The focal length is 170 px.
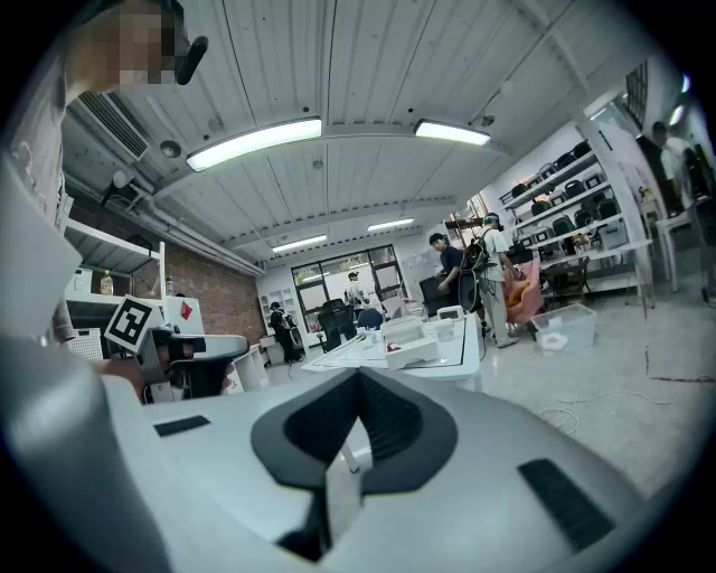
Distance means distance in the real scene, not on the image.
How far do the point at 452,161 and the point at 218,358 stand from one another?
3.683 metres

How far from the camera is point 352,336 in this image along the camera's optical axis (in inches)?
90.78

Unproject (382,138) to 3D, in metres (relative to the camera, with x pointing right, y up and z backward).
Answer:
(0.257, 1.591, -1.499)

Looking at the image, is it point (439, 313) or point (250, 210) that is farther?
point (250, 210)

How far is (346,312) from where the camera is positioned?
7.505ft

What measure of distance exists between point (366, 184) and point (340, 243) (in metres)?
2.124

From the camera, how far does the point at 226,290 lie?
307.4cm

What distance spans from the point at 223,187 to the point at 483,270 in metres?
3.326

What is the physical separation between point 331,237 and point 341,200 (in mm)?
1585

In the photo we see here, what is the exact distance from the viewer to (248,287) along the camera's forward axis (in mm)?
4153

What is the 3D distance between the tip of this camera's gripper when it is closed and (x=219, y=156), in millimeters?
1932

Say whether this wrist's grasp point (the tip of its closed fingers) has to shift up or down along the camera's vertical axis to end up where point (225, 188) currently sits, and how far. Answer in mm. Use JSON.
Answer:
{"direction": "up", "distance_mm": 1319}

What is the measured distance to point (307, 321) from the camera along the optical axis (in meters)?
4.383

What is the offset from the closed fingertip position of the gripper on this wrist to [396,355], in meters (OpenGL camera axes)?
(0.131, -0.178, -0.414)

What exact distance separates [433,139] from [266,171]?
214.2 centimetres

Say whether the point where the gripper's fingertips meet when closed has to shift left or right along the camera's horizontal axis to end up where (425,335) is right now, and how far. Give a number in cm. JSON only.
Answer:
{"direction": "right", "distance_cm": 29.3}

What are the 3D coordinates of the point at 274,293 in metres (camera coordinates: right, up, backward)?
(-2.316, -0.260, -4.409)

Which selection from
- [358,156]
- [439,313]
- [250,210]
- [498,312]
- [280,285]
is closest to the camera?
[439,313]

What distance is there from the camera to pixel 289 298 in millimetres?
4434

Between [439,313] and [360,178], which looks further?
[360,178]

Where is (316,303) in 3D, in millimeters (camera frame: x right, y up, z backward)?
(-1132, -521, -4438)

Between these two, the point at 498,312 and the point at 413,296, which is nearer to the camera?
the point at 498,312

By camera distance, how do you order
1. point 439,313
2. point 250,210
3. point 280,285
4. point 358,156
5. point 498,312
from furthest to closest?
1. point 280,285
2. point 250,210
3. point 358,156
4. point 498,312
5. point 439,313

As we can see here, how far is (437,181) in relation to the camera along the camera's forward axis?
9.906 ft

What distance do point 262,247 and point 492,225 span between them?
177.50 inches

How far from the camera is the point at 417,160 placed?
2.300 metres

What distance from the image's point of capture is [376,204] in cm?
346.9
